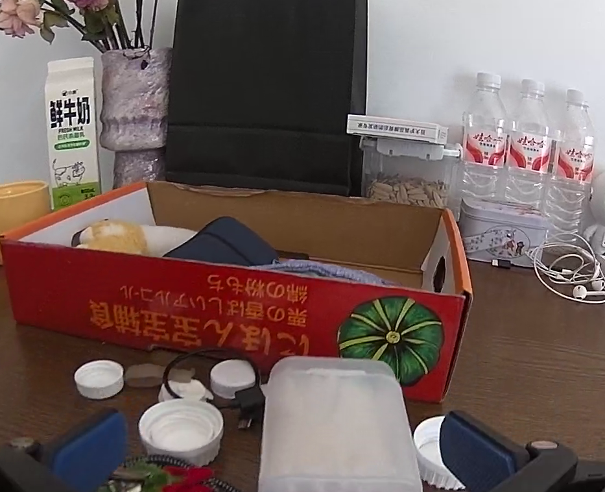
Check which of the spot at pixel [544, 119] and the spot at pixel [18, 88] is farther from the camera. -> spot at pixel [18, 88]
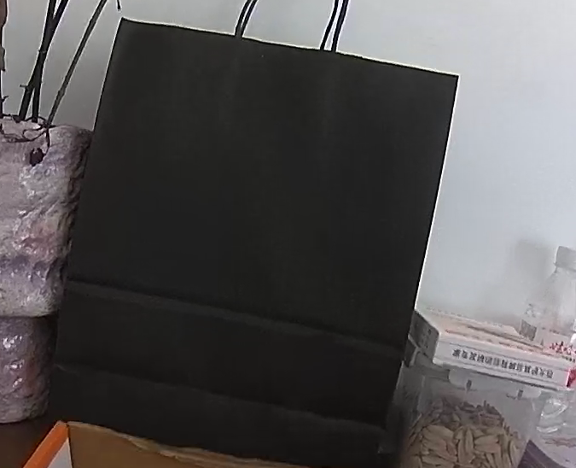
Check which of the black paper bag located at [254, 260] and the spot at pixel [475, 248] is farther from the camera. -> spot at pixel [475, 248]
